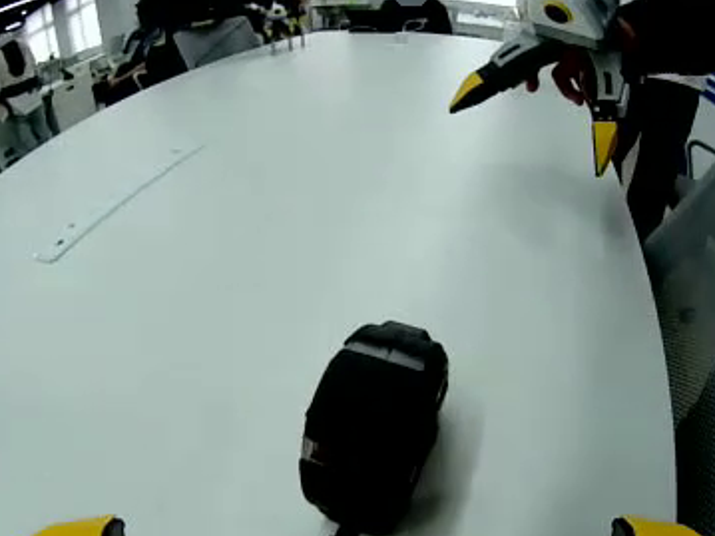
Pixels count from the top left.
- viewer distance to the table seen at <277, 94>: 80 cm
